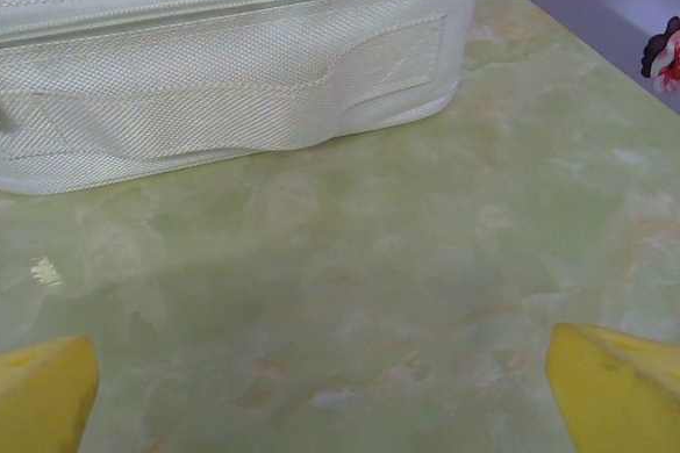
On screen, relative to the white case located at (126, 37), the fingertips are lower.
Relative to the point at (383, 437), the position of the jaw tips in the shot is higher.
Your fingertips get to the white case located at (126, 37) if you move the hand 6.6 centimetres left, 5.0 centimetres up and 9.2 centimetres forward.
